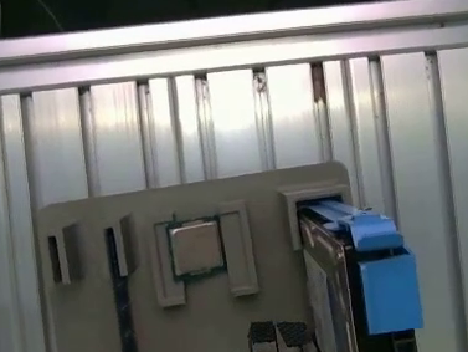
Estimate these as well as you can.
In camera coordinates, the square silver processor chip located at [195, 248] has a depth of thirty-two centimetres.
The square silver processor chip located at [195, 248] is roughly three centimetres across.
